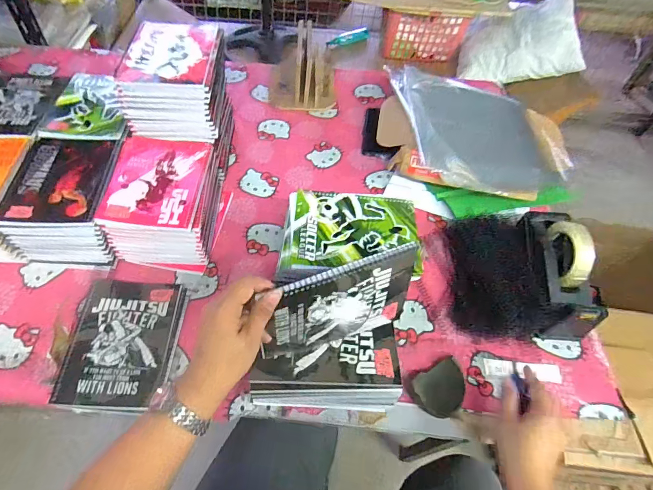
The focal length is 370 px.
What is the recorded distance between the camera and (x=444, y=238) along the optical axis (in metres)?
0.732

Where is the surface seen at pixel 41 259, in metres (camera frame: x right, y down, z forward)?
(-0.511, 0.026, 0.621)

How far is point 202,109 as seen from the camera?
2.091 ft

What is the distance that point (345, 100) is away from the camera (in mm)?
957

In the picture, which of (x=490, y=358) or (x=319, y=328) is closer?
(x=319, y=328)

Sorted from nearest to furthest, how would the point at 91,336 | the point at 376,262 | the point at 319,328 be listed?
the point at 376,262 → the point at 319,328 → the point at 91,336

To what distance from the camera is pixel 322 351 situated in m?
0.504

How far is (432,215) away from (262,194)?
34.7cm

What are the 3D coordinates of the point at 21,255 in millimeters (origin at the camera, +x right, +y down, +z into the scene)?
(-539, 19, 608)

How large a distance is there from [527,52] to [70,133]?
1.575 m

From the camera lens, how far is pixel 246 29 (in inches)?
63.33

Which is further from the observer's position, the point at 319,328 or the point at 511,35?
the point at 511,35

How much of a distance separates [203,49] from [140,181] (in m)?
0.262

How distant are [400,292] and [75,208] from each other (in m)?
0.518

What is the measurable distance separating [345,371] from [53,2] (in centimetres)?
152.6

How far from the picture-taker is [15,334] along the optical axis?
1.798 feet

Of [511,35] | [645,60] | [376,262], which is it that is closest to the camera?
[376,262]

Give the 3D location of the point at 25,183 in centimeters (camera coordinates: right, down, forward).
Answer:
(-50.1, -10.3, 57.4)

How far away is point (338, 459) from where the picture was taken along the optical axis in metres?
1.171

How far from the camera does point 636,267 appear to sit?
1.334 meters

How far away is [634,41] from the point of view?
7.151 feet

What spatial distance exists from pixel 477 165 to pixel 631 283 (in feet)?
3.105

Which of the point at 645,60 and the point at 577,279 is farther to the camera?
the point at 645,60
